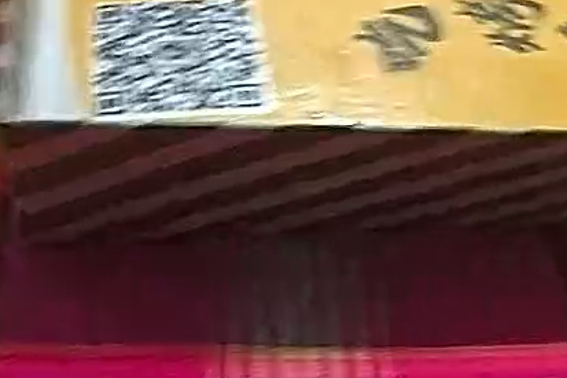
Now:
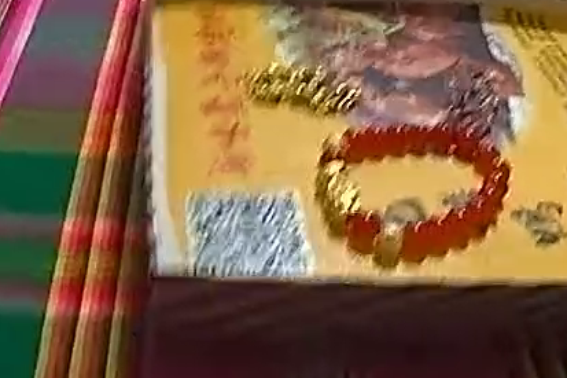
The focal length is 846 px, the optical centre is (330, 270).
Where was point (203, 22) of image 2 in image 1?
out of view
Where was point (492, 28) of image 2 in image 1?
out of view
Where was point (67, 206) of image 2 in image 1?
out of view
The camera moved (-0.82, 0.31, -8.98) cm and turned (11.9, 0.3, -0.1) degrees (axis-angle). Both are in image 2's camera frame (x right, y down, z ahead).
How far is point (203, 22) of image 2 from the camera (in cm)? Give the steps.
In image 1: out of view, so can't triangulate
Depth by eye ≈ 37.4 cm
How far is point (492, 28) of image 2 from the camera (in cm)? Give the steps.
In image 1: out of view, so can't triangulate
Depth by eye ≈ 41.9 cm
